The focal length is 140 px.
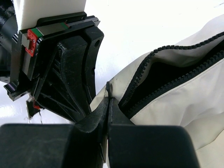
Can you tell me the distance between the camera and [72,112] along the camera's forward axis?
6.49 inches

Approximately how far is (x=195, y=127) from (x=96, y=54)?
0.208 meters

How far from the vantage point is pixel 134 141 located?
3.1 centimetres

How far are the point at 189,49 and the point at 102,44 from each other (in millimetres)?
245

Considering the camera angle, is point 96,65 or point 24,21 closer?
point 24,21

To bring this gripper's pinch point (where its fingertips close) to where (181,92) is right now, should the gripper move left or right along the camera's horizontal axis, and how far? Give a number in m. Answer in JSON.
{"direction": "right", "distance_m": 0.068}

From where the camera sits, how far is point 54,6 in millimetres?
94

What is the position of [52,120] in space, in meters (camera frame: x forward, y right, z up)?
(0.365, -0.166, -0.099)

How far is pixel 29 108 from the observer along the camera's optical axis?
0.406 meters

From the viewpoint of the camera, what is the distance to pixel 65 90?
148 millimetres

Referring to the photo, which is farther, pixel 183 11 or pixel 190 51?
pixel 183 11

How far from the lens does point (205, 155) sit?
0.701ft

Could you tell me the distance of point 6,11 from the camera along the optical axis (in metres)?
0.116

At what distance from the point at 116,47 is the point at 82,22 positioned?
20.9cm

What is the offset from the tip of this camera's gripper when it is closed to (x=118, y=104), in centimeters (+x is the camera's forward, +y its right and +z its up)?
(-1.5, 0.9, -0.1)

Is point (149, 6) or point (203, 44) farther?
point (149, 6)

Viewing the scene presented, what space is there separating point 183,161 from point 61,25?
0.107m

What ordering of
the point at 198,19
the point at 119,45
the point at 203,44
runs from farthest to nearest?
the point at 119,45
the point at 198,19
the point at 203,44

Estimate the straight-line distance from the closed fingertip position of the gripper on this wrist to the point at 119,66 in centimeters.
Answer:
17.6

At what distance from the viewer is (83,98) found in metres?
0.144

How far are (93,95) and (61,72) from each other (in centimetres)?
5.6

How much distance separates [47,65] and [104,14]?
288 millimetres

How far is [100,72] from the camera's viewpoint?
332 millimetres

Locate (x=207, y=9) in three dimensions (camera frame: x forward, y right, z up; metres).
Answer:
(0.261, 0.179, 0.142)

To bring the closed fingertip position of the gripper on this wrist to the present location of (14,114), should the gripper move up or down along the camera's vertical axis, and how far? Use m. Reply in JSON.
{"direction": "down", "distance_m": 0.080}

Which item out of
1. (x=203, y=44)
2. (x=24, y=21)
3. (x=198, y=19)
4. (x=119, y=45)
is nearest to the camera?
(x=24, y=21)

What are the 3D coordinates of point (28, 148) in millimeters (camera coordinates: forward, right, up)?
(30, -19, -15)
